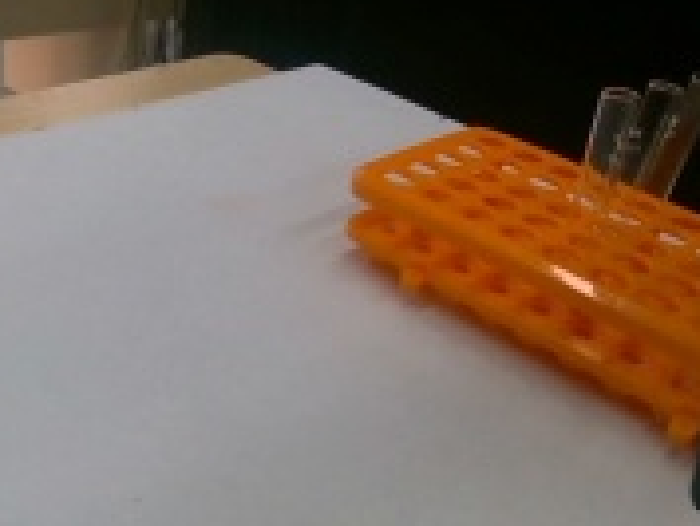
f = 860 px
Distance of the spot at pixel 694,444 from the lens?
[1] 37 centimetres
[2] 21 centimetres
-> 1
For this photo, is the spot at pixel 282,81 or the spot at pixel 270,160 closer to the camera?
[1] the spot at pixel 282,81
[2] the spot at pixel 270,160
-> 2
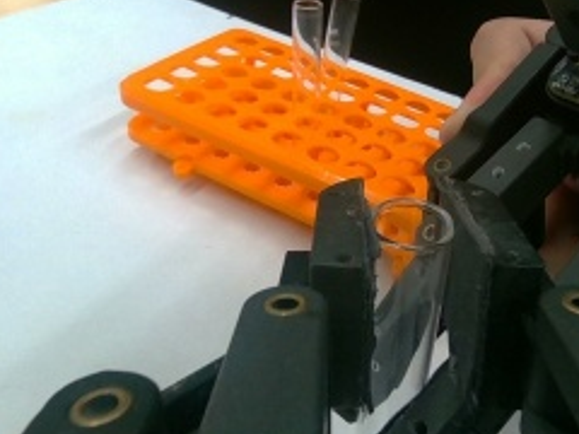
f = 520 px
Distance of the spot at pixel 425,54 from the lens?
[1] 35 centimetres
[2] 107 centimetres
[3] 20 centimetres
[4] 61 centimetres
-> 2
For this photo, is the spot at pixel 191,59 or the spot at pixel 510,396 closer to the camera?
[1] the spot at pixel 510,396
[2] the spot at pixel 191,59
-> 1
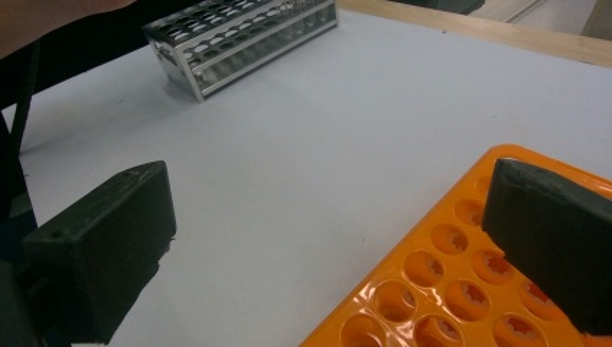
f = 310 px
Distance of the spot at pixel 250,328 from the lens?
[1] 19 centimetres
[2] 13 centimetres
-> 1
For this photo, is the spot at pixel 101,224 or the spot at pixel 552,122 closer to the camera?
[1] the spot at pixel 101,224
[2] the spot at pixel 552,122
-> 1
